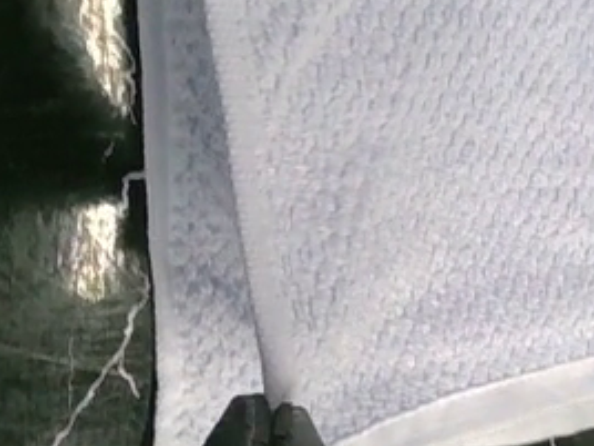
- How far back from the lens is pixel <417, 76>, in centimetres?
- 18.2 cm
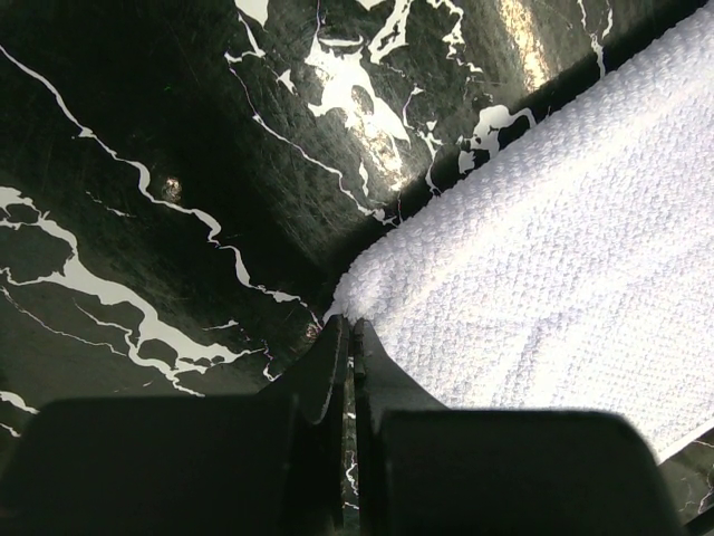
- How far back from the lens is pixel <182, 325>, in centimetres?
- 14.7 cm
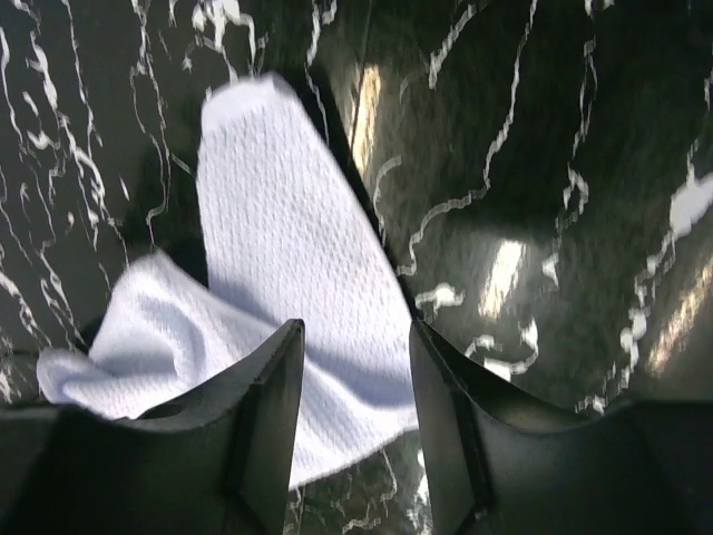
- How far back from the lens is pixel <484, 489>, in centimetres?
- 6.4 cm
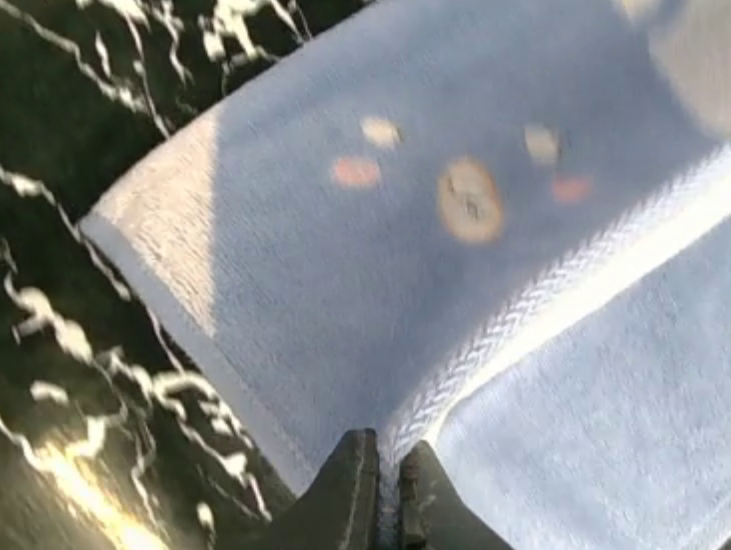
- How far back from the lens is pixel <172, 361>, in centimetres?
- 27.3 cm
